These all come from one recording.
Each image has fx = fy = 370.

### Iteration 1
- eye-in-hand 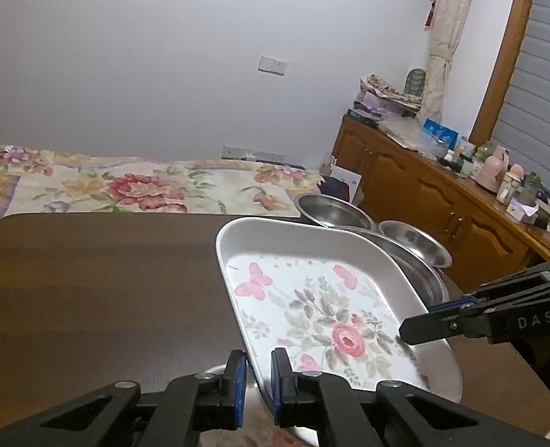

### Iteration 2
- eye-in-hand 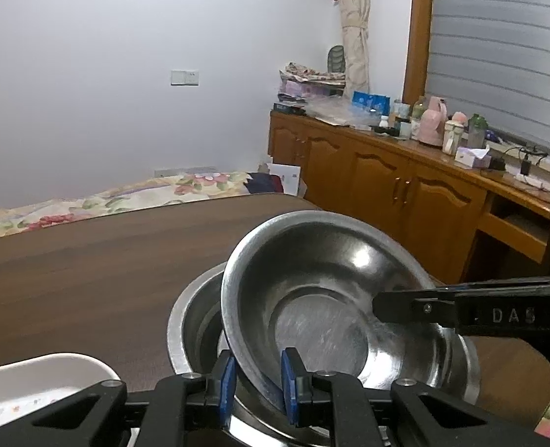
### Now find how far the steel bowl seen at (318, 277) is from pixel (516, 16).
1.89 metres

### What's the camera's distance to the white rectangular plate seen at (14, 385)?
0.16 metres

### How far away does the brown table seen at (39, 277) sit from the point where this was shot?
0.30 metres

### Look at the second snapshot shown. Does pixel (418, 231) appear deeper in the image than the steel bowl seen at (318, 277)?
Yep

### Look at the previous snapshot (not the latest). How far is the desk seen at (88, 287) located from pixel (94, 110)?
1.89 metres

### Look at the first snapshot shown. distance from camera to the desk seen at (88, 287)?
0.33 metres

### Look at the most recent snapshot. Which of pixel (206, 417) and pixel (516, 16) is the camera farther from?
Pixel (516, 16)

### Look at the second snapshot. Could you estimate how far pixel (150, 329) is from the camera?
0.26 metres

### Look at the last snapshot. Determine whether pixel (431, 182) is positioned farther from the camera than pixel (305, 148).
Nope

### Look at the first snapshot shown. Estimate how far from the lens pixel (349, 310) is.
0.22 metres

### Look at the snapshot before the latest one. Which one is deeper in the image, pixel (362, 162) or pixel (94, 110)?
Pixel (362, 162)

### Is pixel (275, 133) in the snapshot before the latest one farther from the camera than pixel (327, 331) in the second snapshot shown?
Yep

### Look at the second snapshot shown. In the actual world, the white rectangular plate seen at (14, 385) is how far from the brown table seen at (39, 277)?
0.17 metres

